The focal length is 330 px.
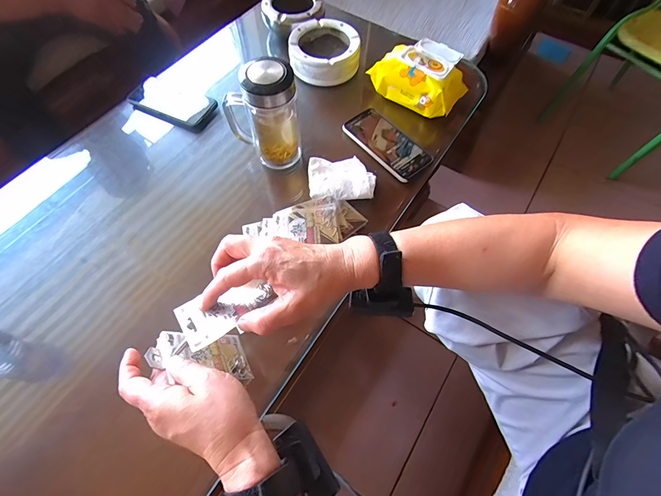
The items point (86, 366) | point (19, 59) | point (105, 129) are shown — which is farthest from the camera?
point (19, 59)

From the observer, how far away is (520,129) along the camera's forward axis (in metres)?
1.356

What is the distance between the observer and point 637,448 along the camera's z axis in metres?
0.223

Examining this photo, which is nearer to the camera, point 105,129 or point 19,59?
point 105,129

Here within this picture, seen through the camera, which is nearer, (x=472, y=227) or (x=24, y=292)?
(x=472, y=227)

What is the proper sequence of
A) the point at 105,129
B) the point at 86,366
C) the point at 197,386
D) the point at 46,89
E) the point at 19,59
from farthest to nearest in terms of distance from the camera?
the point at 46,89 > the point at 19,59 > the point at 105,129 > the point at 86,366 > the point at 197,386

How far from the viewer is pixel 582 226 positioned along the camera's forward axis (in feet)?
1.005

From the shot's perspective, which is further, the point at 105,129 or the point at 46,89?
the point at 46,89

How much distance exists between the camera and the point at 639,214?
119.4cm

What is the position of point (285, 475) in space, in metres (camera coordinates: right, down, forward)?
(-0.036, 0.182, 0.268)

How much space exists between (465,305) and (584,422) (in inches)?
7.04

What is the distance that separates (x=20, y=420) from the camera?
414 millimetres

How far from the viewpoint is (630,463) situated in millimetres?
223

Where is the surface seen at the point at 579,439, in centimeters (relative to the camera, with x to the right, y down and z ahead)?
(27.5, 21.2, 37.1)

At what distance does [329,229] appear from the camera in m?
0.488

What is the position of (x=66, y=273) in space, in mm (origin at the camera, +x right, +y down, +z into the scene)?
(-392, 37, 496)

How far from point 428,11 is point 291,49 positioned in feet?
1.678

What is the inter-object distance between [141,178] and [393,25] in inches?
33.11

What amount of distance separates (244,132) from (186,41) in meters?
0.859

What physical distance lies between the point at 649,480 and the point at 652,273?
0.132 m

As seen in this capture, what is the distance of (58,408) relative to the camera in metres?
0.424

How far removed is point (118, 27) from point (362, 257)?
2.908 feet

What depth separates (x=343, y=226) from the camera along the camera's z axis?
496 millimetres
